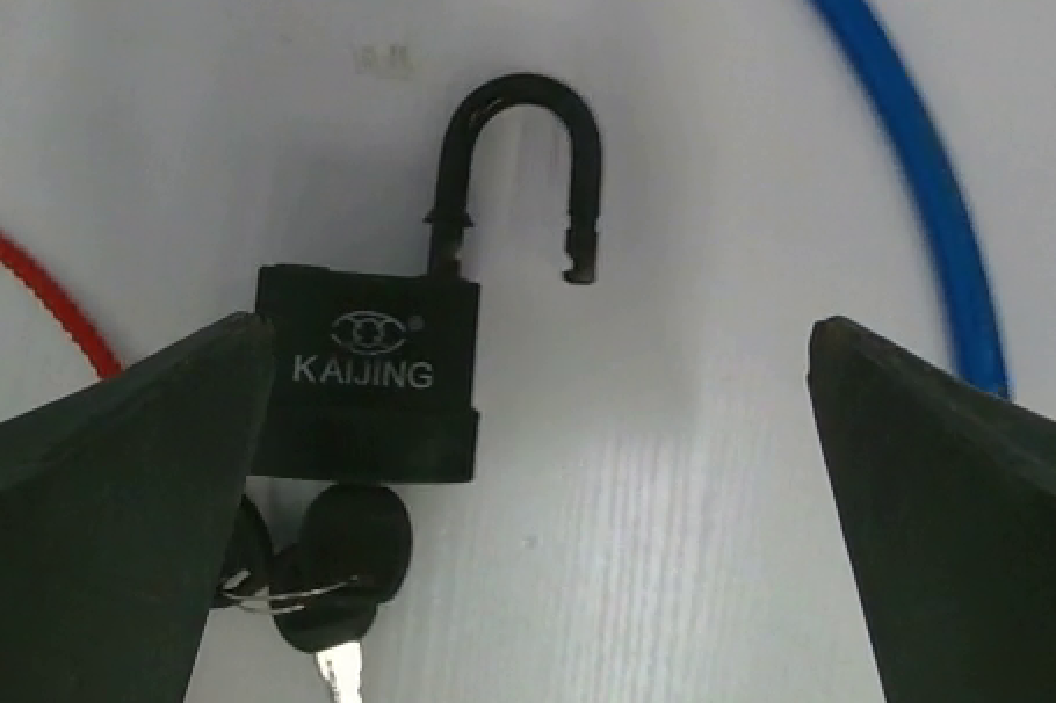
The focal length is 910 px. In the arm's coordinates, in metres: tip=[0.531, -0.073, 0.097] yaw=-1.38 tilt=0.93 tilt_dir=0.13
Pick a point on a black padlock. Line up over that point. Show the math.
Black padlock: pixel (374, 351)
Where the gripper would land: (517, 308)
Error right in the picture ≈ -0.033 m
Error up in the picture ≈ -0.009 m
Picture right, in the arm's axes = (cos(yaw), sin(yaw)) = (cos(-1.38), sin(-1.38)) = (0.190, -0.982)
Picture up, in the arm's axes = (-sin(yaw), cos(yaw)) = (0.982, 0.190)
Move = error right × picture right + error up × picture up = -0.033 × (0.190, -0.982) + (-0.009) × (0.982, 0.190) = (-0.015, 0.031) m
Goal = tip + move = (0.531, -0.073) + (-0.015, 0.031) = (0.516, -0.042) m
Distance to move = √((-0.015)² + 0.031²) = 0.034 m
Lined up to begin with (within 0.02 m)? 0.034 ≥ 0.02, so no
